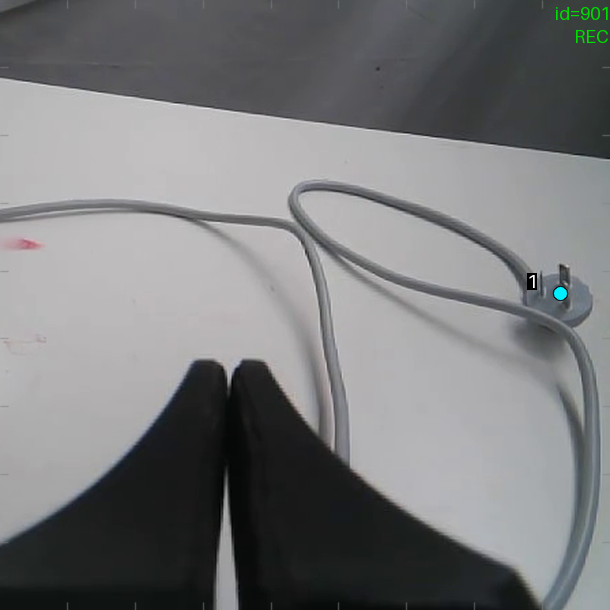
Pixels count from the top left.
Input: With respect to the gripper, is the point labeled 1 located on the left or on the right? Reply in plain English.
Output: From what I can see, right.
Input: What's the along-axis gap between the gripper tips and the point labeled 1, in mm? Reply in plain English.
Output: The point labeled 1 is 287 millimetres ahead.
